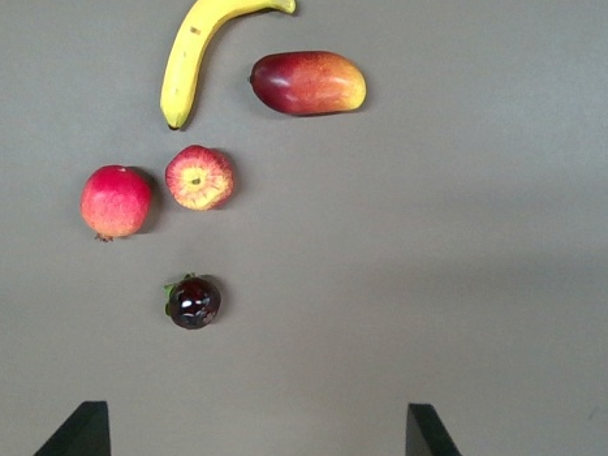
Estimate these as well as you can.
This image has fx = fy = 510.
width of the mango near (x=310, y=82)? 6 centimetres
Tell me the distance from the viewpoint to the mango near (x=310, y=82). 51 centimetres
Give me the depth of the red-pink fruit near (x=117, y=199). 54 centimetres
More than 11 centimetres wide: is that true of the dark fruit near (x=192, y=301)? no
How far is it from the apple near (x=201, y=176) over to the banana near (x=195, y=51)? 14 centimetres
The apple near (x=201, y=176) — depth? 53 centimetres
